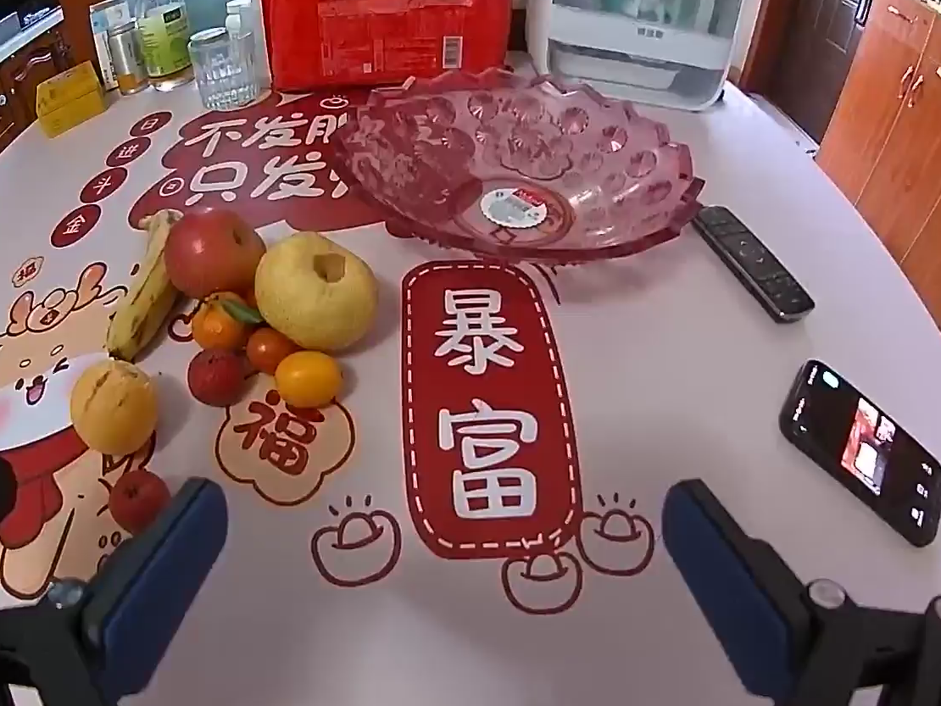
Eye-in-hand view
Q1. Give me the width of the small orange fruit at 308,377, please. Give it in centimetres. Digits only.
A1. 3.8

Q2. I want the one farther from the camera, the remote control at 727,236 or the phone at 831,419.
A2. remote control

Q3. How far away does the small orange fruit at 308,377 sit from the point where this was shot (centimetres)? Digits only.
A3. 27.4

